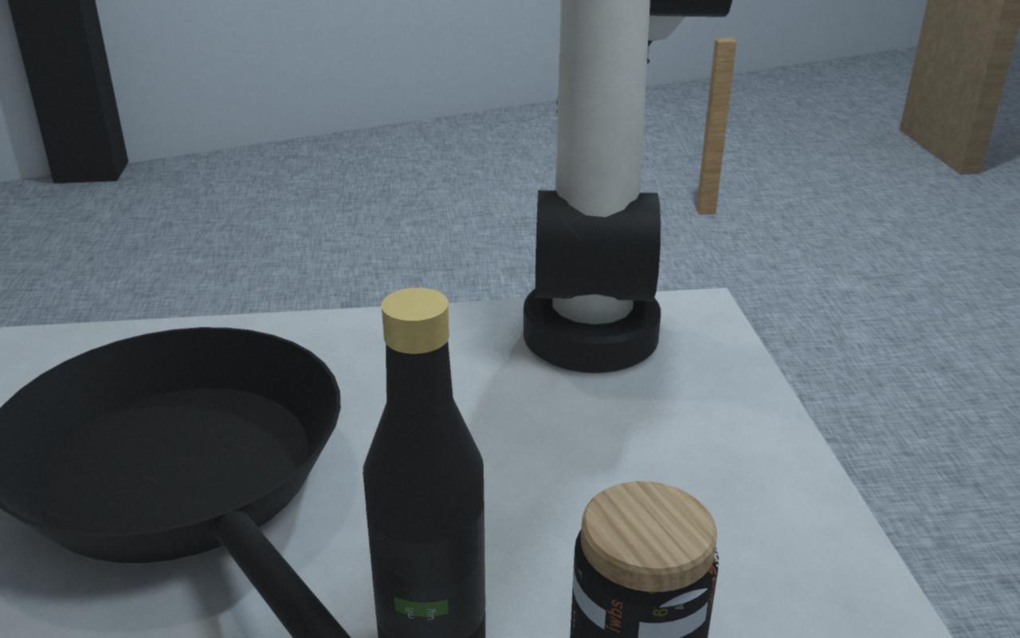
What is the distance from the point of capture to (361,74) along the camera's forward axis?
3.524 meters

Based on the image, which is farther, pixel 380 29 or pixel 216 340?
pixel 380 29

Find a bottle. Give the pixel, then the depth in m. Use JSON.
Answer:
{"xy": [424, 484], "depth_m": 0.456}

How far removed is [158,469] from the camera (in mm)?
690

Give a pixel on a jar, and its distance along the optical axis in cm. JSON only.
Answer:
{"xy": [644, 565], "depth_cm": 44.9}

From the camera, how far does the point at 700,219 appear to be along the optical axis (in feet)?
9.630

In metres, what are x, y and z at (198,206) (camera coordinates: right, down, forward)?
(-0.962, -0.348, 3.006)

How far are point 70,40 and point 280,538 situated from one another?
108.75 inches

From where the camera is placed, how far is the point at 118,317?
241.9cm

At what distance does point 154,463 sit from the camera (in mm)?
695

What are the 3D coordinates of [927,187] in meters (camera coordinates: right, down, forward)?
(1.354, -0.425, 3.156)

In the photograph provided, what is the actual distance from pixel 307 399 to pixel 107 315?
1895 millimetres

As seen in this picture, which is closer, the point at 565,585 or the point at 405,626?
the point at 405,626

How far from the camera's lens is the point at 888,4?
4452 millimetres

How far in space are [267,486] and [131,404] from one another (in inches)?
6.26

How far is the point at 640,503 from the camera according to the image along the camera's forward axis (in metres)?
0.485

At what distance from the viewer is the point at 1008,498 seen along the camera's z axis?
1.851m

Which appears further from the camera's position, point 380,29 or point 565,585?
point 380,29

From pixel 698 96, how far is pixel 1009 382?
2.092m
